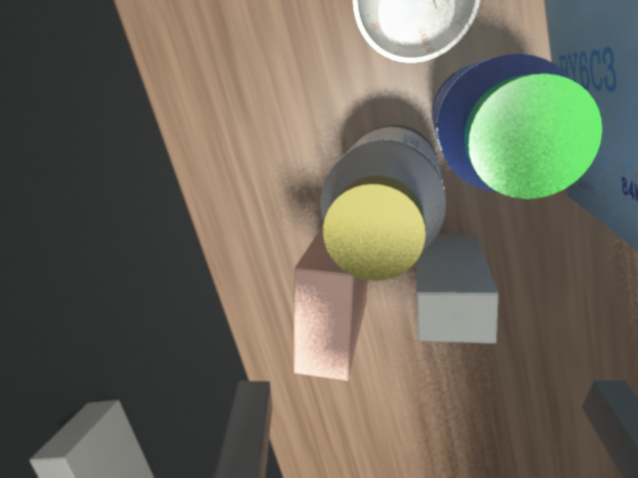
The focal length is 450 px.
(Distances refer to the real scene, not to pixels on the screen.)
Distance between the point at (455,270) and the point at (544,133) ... 89 mm
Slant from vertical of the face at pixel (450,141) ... 20°
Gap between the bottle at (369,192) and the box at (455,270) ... 14 mm
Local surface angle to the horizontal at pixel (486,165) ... 0°
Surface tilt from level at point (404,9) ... 0°
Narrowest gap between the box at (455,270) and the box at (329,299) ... 24 mm
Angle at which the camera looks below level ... 67°
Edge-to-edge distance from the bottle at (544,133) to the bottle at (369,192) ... 5 mm
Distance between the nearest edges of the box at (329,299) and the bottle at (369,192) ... 6 mm
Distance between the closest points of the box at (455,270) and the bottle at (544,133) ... 40 mm
